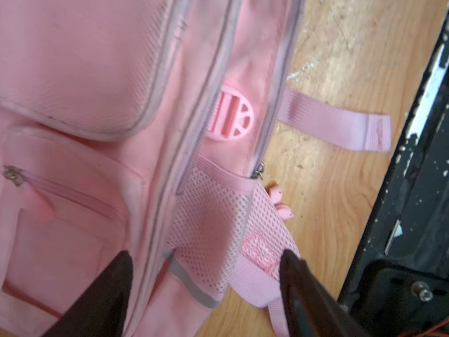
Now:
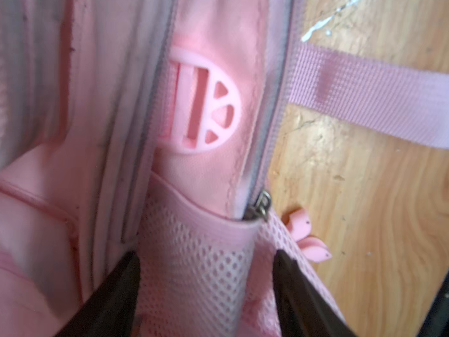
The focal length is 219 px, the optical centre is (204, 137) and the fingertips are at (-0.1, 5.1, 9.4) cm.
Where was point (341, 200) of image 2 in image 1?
[301, 181]
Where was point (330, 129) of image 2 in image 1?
[296, 136]
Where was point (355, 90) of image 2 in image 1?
[308, 114]
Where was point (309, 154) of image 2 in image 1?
[284, 150]
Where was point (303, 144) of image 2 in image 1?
[280, 144]
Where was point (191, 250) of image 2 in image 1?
[222, 195]
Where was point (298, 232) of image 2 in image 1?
[274, 199]
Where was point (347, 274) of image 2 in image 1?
[303, 232]
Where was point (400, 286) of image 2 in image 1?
[335, 241]
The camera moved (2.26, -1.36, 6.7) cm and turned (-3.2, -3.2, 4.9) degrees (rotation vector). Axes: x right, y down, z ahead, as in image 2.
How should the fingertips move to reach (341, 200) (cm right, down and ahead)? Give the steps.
Match in image 1: (301, 181)
Lens distortion: small
Corrected for the turn = (301, 181) rotated by (3.2, 3.2, -4.9) degrees = (318, 160)
Disparity in y = 160 - 200 = -40 px
Pixels from centre = 160 - 137 = 23 px
Depth = (focal length * move down - pixels from centre * move ahead) / disparity = (219 * (-1.36) - 23 * 6.7) / (-40) = (-297.84 - 154.1) / (-40) = -451.94 / (-40) = 11.3 cm
Right of the camera: about 7.1 cm
Down from the camera: about 3.1 cm
From the fingertips = (right, down, depth) - fingertips = (7.1, 3.1, 11.3) - (-0.1, 5.1, 9.4) = (7.2, -2.0, 1.9) cm
If I closed now, would that point be between the fingertips? no
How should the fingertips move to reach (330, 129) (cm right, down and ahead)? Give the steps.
Match in image 1: (296, 136)
Lens distortion: small
Corrected for the turn = (296, 136) rotated by (3.2, 3.2, -4.9) degrees = (310, 115)
Disparity in x = 310 - 330 = -20 px
Pixels from centre = 310 - 204 = 106 px
Depth = (focal length * move right - pixels from centre * move ahead) / disparity = (219 * 2.26 - 106 * 6.7) / (-20) = (494.94 - 710.2) / (-20) = -215.26 / (-20) = 10.8 cm
Right of the camera = (x - centre x) * depth / focal length = (330 - 204) * 10.8 / 219 = 6.2 cm
Down from the camera = (y - centre y) * depth / focal length = (129 - 137) * 10.8 / 219 = -0.4 cm
From the fingertips = (right, down, depth) - fingertips = (6.2, -0.4, 10.8) - (-0.1, 5.1, 9.4) = (6.3, -5.5, 1.4) cm
If I closed now, would that point be between the fingertips? no
